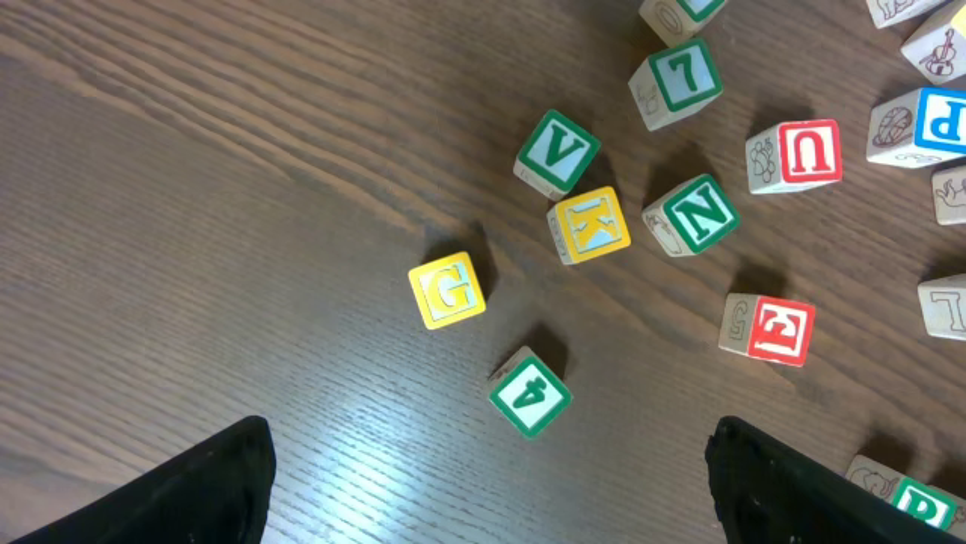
Input: Left or right: which way must the jaws travel to line up with the yellow cube at column 447, row 292?
Output: Relative to the end effector, the yellow cube at column 447, row 292 falls on the left.
Input: How far ahead of the fingertips, along the gripper's axis, is the yellow cube at column 447, row 292? Round it.
Output: Only counting the approach direction, the yellow cube at column 447, row 292 is forward of the fingertip plane by 13 cm.
